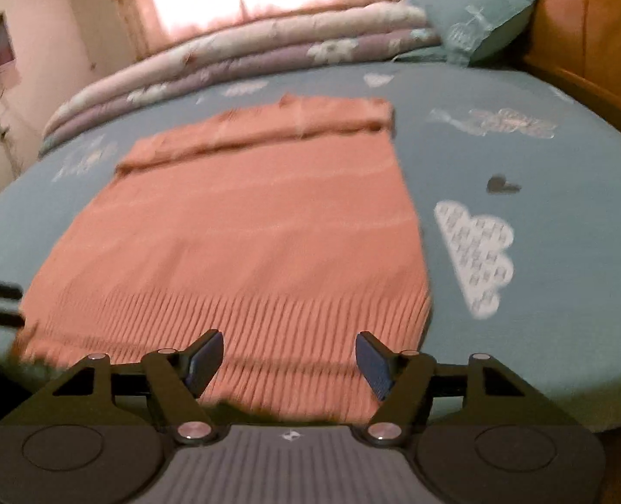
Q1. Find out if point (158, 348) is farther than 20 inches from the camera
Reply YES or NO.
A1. NO

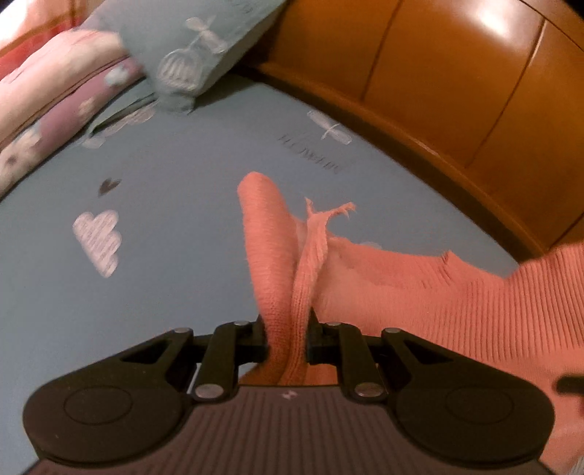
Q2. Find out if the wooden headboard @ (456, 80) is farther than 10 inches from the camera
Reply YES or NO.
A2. YES

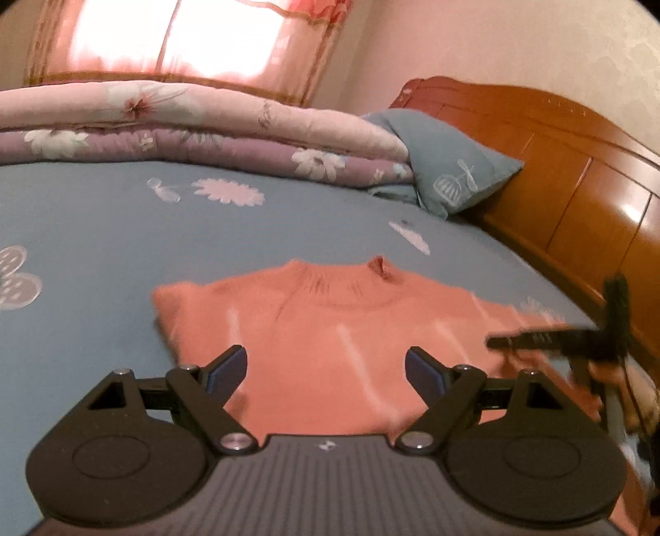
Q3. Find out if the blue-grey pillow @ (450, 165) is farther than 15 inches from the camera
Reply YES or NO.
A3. YES

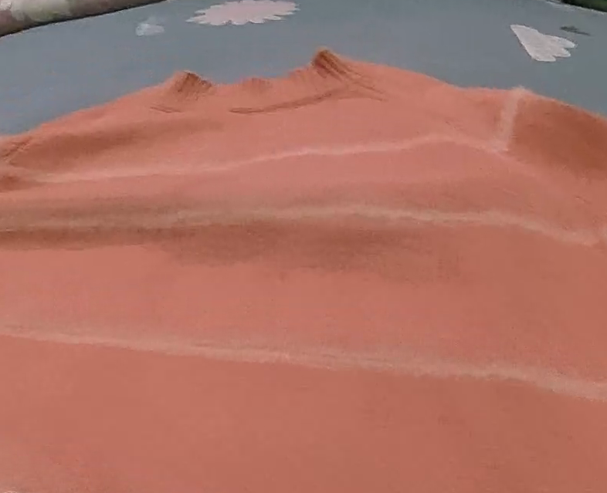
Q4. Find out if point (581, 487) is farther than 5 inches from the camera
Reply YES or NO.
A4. YES

